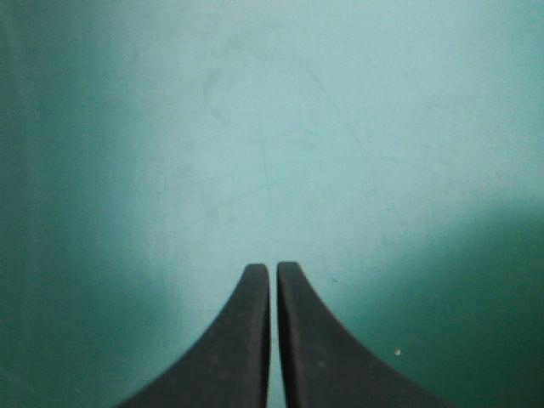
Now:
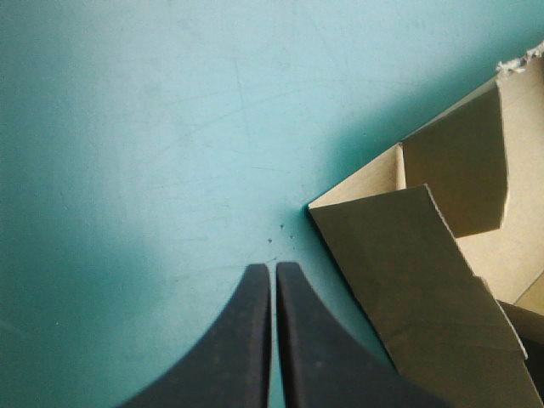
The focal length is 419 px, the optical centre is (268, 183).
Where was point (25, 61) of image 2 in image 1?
[77, 147]
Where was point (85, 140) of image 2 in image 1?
[122, 216]
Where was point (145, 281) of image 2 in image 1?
[166, 352]
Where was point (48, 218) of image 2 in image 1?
[84, 287]
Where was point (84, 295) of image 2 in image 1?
[109, 362]
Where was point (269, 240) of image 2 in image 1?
hidden
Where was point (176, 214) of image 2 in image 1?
[199, 286]
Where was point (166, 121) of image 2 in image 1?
[195, 198]
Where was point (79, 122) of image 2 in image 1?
[118, 200]
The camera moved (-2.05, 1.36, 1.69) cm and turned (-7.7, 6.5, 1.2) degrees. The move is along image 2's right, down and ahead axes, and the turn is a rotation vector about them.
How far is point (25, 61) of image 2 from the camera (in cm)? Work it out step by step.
In image 1: (77, 147)
Lens distortion: small
Without the rotation = (77, 147) rotated by (7.7, -6.5, -1.2) degrees = (10, 90)
Parallax in y = 90 − 61 = 29 px
Pixels from centre = 90 − 183 = -93 px
Depth = (focal length × move down − pixels from centre × move ahead) ÷ parallax = (419 × 1.36 − (-93) × 1.69) ÷ 29 = (569.84 − (-157.17)) ÷ 29 = 727.01 ÷ 29 = 25.1 cm
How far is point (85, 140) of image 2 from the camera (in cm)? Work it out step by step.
In image 1: (122, 216)
Lens distortion: small
Without the rotation = (122, 216) rotated by (7.7, -6.5, -1.2) degrees = (67, 163)
Parallax in y = 163 − 140 = 23 px
Pixels from centre = 163 − 183 = -20 px
Depth = (focal length × move down − pixels from centre × move ahead) ÷ parallax = (419 × 1.36 − (-20) × 1.69) ÷ 23 = (569.84 − (-33.8)) ÷ 23 = 603.64 ÷ 23 = 26.2 cm
